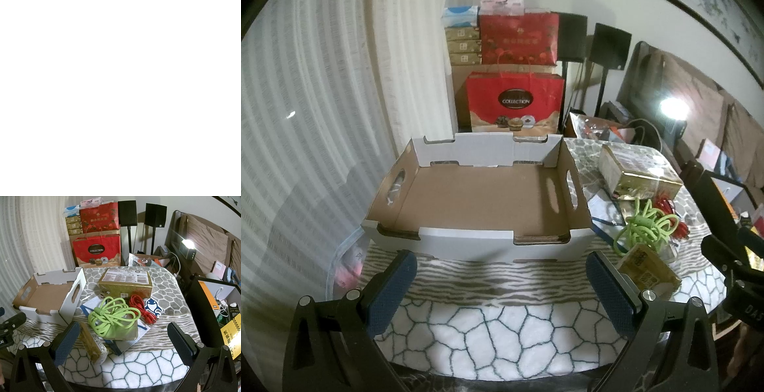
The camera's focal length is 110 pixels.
Operator: What's the distance to the small gold packet at (94, 341) from the camera position? In cm, please. Number only.
Robot: 15
Operator: Quick one: depth of the gold box at (126, 287)? In cm, please. Number only.
Robot: 25
Operator: From the camera, how far is the table at (143, 362)? In cm, please. Number only.
Robot: 17
Operator: Estimate the camera's range to the blue-white shark sticker at (153, 306). In cm, please. Number only.
Robot: 27
